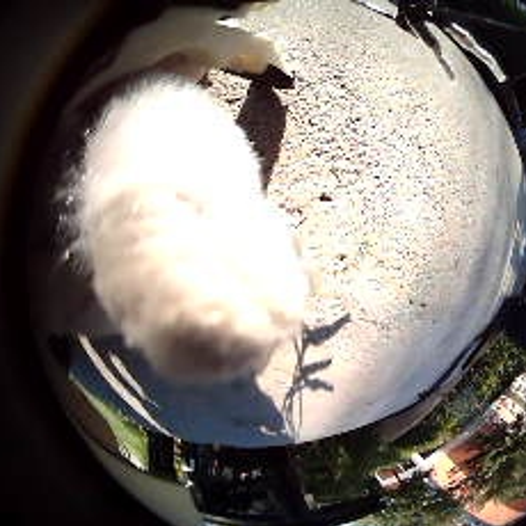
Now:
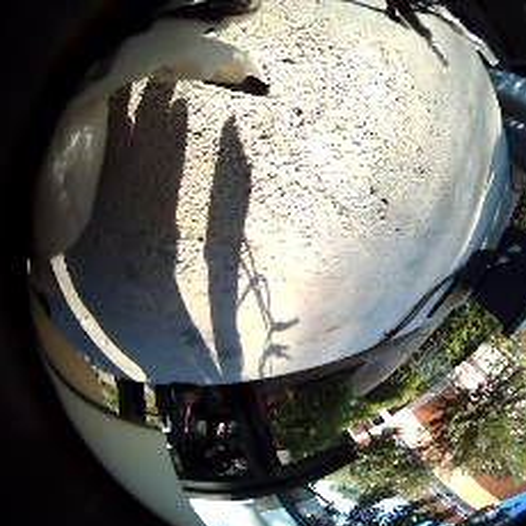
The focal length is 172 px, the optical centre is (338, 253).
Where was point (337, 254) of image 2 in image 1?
[378, 357]
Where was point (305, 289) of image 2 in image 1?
[348, 385]
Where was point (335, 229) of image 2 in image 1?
[377, 341]
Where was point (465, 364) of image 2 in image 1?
[503, 398]
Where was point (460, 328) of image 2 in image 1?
[496, 363]
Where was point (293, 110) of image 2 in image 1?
[339, 257]
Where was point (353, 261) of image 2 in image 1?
[392, 357]
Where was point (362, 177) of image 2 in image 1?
[402, 294]
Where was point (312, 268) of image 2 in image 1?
[355, 371]
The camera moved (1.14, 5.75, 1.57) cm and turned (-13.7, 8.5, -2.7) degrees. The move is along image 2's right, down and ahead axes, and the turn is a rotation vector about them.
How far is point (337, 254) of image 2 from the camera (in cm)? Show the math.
Same point in image 1: (378, 357)
Lens distortion: too large to triangulate
Depth: about 14.7 cm
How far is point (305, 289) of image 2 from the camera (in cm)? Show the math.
Same point in image 1: (348, 385)
Lens distortion: too large to triangulate
Depth: about 15.0 cm
